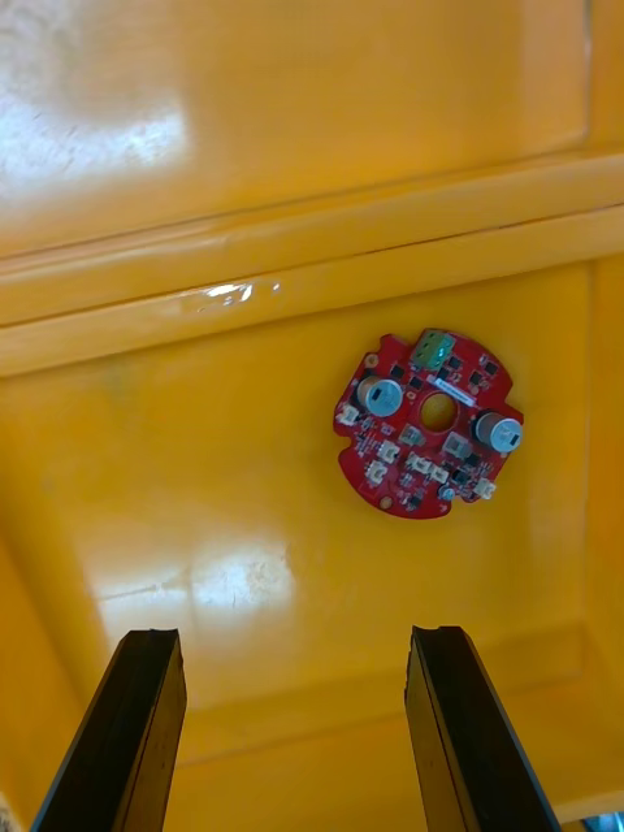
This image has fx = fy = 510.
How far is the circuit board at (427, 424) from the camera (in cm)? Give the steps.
True span: about 9.1 cm
Opposite edges: (382, 511), (472, 340)
Span in the image = sqrt((472 - 382)^2 + (511 - 340)^2) = 193 px
Distance = focal length * true span / span in the image = 510 * 9.1 / 193 = 24.0 cm
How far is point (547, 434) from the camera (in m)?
0.260
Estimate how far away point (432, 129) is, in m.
0.207
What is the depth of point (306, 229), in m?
0.155
